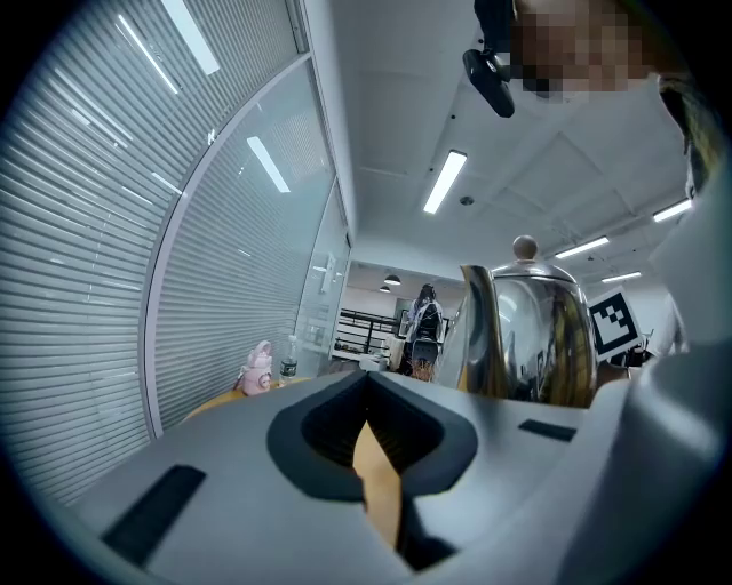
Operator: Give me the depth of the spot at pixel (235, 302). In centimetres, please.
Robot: 64.3
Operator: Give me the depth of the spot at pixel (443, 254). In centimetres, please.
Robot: 383.6
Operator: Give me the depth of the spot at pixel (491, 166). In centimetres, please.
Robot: 212.9
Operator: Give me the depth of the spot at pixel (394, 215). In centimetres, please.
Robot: 394.8
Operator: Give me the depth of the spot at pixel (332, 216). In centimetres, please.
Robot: 178.2
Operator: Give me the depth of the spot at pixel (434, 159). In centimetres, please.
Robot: 237.7
